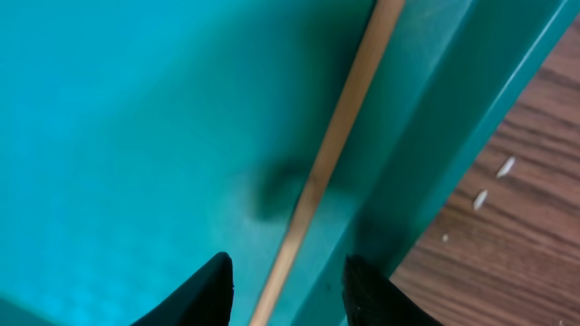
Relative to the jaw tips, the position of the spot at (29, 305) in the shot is lower.
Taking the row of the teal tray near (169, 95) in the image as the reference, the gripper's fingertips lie below it.
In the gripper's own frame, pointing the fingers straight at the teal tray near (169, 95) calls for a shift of 41 millimetres left and 50 millimetres up.
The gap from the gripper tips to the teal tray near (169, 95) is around 71 millimetres.
